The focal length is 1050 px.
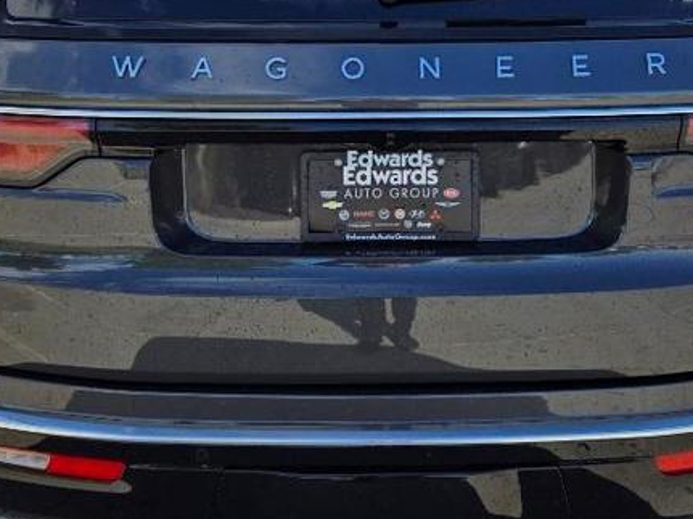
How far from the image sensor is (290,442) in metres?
2.08

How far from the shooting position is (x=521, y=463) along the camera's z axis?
2.07 m

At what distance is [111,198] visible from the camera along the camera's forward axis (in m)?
2.04

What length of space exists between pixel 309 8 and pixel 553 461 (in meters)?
1.00

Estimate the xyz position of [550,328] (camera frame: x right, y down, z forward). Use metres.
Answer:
(0.39, 0.13, 2.03)

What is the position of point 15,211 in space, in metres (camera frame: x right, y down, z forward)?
(-0.64, -0.10, 2.08)

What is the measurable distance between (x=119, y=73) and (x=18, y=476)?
87 centimetres

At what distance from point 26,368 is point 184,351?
335mm

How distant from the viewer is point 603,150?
201 cm

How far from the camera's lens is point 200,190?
205 cm

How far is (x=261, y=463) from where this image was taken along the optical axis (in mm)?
2096

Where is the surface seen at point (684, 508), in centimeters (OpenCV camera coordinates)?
(69, 50, 217)

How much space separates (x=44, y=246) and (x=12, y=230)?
0.07 metres

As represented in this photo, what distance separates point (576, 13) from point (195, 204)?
32.5 inches

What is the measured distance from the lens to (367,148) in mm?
1999

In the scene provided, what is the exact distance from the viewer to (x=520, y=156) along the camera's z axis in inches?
78.7

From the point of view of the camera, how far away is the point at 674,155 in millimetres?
1989

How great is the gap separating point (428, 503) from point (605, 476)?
0.35 metres
